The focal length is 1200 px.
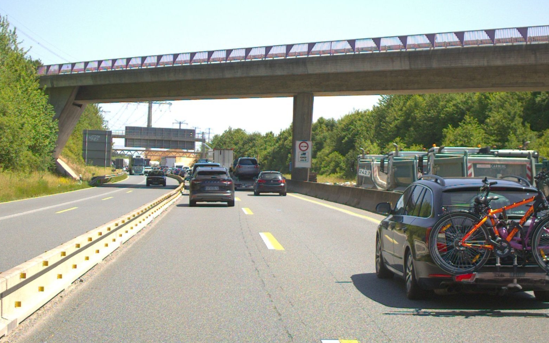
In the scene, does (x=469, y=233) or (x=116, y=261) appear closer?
(x=469, y=233)

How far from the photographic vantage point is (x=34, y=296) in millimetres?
12042

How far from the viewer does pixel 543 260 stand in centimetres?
1218

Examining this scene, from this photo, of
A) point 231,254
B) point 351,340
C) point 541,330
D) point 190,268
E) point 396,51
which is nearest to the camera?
point 351,340

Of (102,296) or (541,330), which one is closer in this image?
(541,330)

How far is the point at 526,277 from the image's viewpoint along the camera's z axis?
1191 cm

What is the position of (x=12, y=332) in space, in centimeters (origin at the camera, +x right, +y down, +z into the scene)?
(-227, 139, 1034)

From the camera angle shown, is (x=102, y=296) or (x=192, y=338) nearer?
(x=192, y=338)

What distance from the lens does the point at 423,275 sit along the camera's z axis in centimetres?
1384

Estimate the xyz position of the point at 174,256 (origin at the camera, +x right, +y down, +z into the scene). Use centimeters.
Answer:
(-169, 142, 2021)

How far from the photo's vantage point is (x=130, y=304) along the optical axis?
13336 millimetres

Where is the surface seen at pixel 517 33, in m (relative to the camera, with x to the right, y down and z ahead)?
(14.05, -7.90, 69.67)

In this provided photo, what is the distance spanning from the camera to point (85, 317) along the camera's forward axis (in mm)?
12093

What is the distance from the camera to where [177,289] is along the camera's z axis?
1498cm

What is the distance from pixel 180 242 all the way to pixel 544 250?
1294cm

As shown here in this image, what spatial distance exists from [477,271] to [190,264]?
24.2 ft

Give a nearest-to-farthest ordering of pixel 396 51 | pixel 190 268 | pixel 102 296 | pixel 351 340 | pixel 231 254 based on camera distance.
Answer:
pixel 351 340 → pixel 102 296 → pixel 190 268 → pixel 231 254 → pixel 396 51

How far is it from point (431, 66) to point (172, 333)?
65392 millimetres

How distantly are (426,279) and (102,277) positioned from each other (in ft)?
16.8

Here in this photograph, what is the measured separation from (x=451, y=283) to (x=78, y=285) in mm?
4852

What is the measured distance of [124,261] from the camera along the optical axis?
19172mm

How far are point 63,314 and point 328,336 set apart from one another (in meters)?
3.04

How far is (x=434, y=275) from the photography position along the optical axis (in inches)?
518
